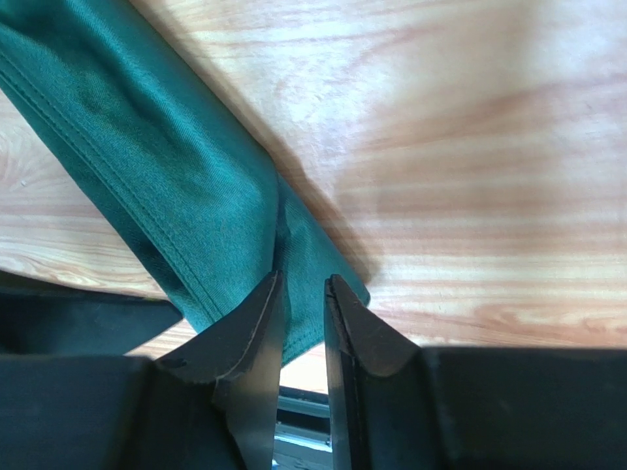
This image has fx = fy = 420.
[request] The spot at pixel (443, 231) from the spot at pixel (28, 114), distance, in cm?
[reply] 18.4 cm
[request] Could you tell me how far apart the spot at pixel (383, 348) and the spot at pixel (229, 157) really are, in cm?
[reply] 10.3 cm or so.
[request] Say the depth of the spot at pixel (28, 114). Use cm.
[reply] Somewhere near 18.1 cm.
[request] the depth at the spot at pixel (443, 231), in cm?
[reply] Estimated at 16.1 cm.
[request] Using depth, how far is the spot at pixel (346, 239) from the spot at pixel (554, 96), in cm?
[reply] My estimate is 9.0 cm.
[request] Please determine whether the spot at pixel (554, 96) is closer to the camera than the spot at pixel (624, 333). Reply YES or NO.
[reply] YES
